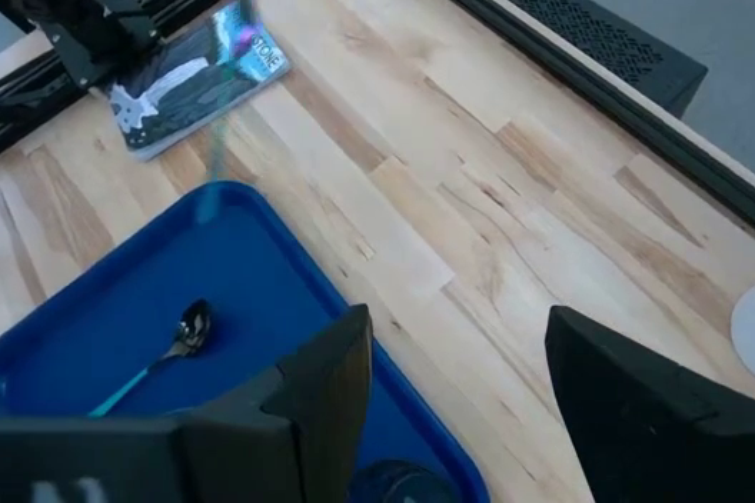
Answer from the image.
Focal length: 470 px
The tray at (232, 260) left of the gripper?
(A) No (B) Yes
B
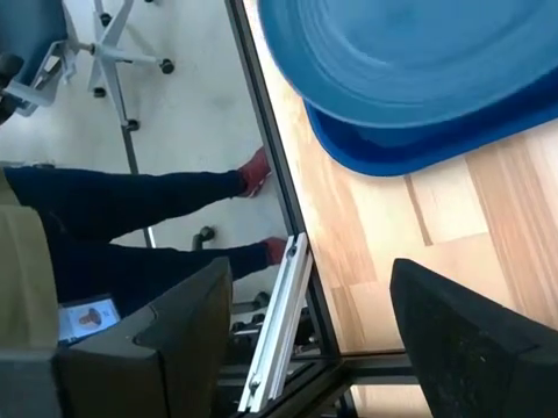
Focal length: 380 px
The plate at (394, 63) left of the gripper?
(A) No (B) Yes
A
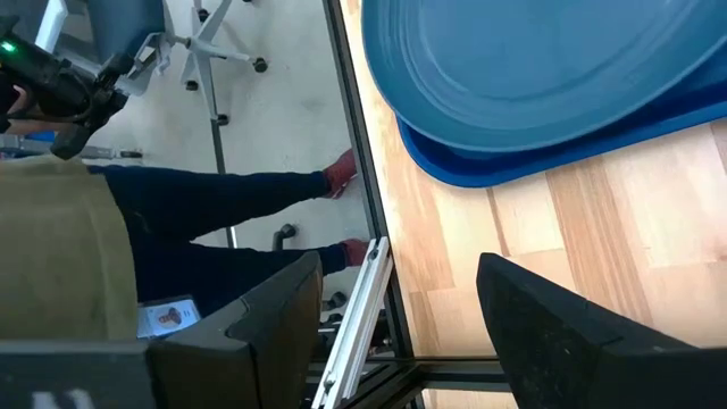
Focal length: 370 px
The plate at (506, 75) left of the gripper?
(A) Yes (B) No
B
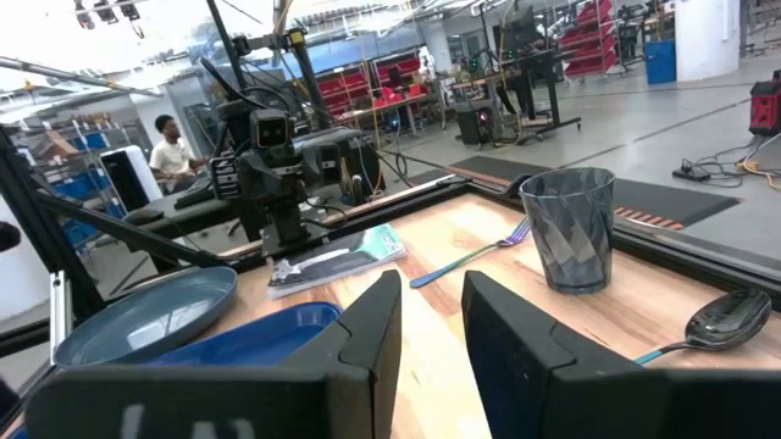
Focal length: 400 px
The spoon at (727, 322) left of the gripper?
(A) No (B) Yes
A
